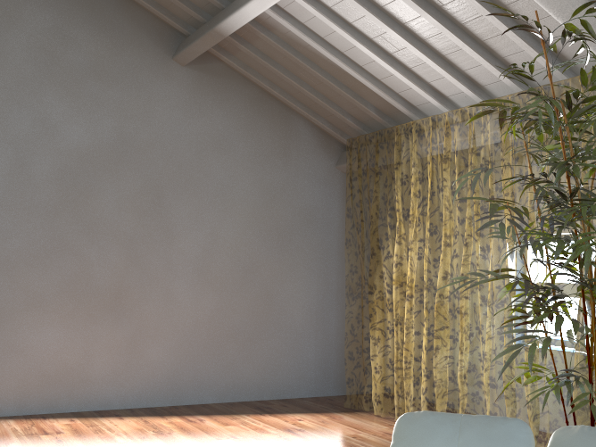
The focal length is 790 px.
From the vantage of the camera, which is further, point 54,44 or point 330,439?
point 54,44

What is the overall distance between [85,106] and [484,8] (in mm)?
3735

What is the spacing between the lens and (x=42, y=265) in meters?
6.87

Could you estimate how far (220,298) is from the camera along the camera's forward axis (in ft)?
24.9

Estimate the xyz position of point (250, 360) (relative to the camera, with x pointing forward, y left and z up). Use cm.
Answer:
(771, 46, -133)

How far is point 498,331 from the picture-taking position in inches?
570

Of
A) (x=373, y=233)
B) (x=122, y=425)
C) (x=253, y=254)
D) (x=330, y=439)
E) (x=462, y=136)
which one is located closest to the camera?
(x=330, y=439)

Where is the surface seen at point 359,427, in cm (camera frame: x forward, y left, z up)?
(646, -50, -167)

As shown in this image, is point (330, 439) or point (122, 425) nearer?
point (330, 439)

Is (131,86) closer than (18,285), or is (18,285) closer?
(18,285)

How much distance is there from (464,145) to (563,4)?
458 inches

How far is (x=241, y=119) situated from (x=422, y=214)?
9.75 metres

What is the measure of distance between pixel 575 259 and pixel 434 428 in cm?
116

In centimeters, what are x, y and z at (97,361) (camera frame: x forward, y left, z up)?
(705, 178, -123)

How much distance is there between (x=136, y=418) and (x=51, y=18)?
11.7ft

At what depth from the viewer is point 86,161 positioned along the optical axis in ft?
23.2

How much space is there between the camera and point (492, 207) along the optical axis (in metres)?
3.29

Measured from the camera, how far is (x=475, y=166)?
2248cm

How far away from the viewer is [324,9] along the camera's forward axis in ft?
19.6

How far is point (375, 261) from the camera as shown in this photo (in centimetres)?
2543

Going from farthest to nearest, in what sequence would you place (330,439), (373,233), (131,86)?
(373,233)
(131,86)
(330,439)

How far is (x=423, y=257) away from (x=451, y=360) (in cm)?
238

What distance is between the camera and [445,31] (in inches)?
215
